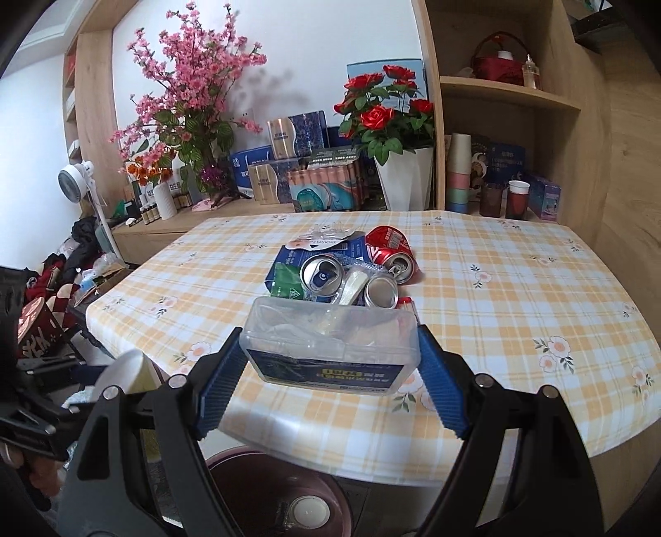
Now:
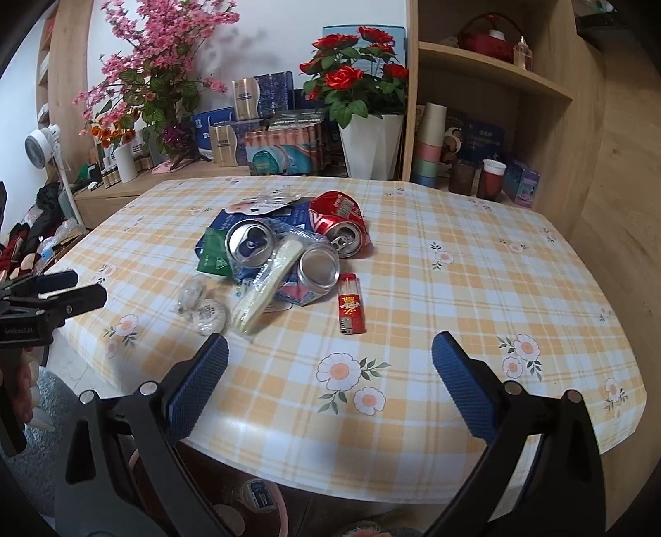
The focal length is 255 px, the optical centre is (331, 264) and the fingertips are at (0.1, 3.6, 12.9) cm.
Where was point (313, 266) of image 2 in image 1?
[377, 292]
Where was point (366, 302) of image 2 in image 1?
[422, 320]
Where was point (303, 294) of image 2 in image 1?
[368, 317]
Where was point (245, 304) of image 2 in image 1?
[321, 327]
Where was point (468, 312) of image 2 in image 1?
[508, 322]
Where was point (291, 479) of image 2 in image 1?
[370, 473]
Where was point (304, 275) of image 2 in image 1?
[370, 300]
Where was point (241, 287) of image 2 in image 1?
[312, 315]
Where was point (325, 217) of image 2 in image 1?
[381, 250]
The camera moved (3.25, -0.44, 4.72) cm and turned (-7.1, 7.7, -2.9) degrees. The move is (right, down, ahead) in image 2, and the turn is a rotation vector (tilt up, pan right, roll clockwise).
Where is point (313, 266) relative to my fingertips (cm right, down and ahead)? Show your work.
Match in image 1: (377, 292)
Lens distortion: small
Without the rotation = (377, 292) rotated by (7.1, -7.7, 2.9) degrees = (341, 261)
Shift in x = 341 - 313 = 28 px
Pixels from centre = 341 - 331 = 10 px
Depth = (focal length · move right - pixels from centre · move ahead) / shift = (255 · 3.25 - 10 · 4.72) / 28 = (828.75 - 47.2) / 28 = 781.55 / 28 = 27.9 cm
Right of the camera = (x - centre x) · depth / focal length = (313 - 331) · 27.9 / 255 = -2.0 cm
Down from the camera = (y - centre y) · depth / focal length = (266 - 264) · 27.9 / 255 = 0.2 cm
From the fingertips = (right, down, depth) - fingertips = (-2.0, 0.2, 27.9) - (0.1, 3.6, 12.9) = (-2.1, -3.4, 15.0) cm
If I closed now, would that point be between the fingertips? no
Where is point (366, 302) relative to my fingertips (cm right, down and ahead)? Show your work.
Match in image 1: (422, 320)
Lens distortion: too large to triangulate
Estimated depth ≈ 28.0 cm
Right of the camera = (x - centre x) · depth / focal length = (366 - 331) · 28.0 / 255 = 3.8 cm
Down from the camera = (y - centre y) · depth / focal length = (302 - 264) · 28.0 / 255 = 4.2 cm
From the fingertips = (right, down, depth) - fingertips = (3.8, 4.2, 28.0) - (0.1, 3.6, 12.9) = (3.7, 0.6, 15.1) cm
If I closed now, would that point be between the fingertips? no
